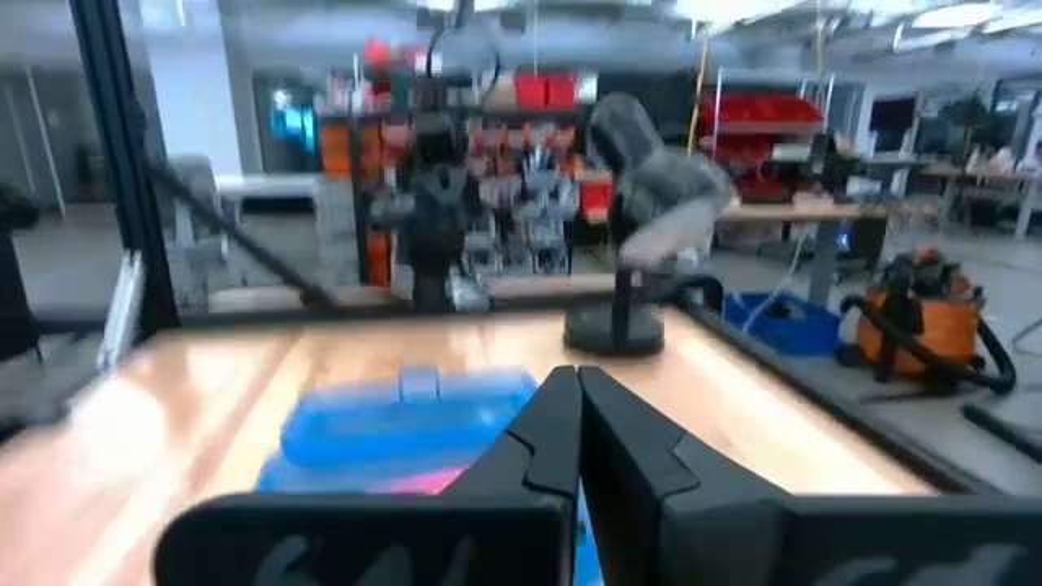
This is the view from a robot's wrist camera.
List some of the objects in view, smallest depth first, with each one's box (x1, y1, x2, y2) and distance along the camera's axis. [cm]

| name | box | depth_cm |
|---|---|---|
| pink object | [374, 467, 466, 495] | 37.0 |
| blue plastic box | [256, 368, 602, 586] | 40.1 |
| desk lamp | [565, 93, 738, 356] | 46.6 |
| wooden workbench | [0, 311, 933, 586] | 47.4 |
| red storage bin | [514, 75, 547, 109] | 216.4 |
| red storage bin | [545, 75, 576, 109] | 220.7 |
| storage shelf | [319, 106, 583, 124] | 225.9 |
| orange vacuum cleaner | [837, 249, 1016, 394] | 227.6 |
| red storage bin | [580, 181, 614, 221] | 242.7 |
| wooden workbench | [720, 194, 939, 308] | 256.8 |
| blue storage bin | [725, 291, 840, 356] | 261.9 |
| storage shelf | [716, 120, 824, 135] | 381.2 |

